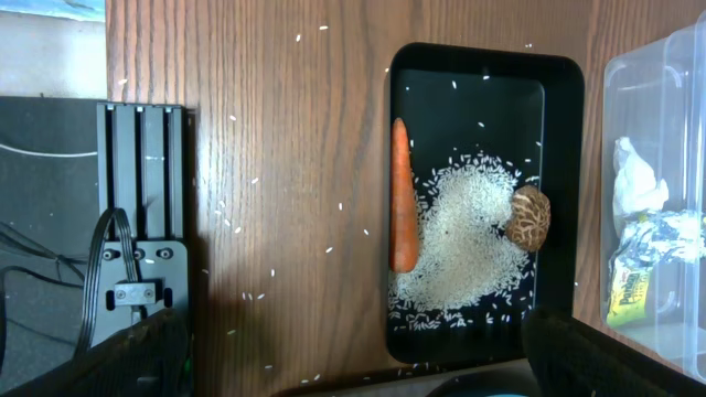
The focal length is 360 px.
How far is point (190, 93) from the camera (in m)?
0.290
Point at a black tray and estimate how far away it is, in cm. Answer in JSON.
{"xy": [525, 100], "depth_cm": 35.4}
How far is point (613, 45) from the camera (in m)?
0.374
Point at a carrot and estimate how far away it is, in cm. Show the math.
Location: (405, 237)
Opposite edges: (404, 125), (404, 271)
Apparent size = 271 − 125 = 146 px
Physical size ≈ 12.9 cm
Depth = focal length × physical size ÷ apparent size = 360 × 12.9 ÷ 146 = 31.8 cm
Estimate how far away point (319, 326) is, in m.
0.329
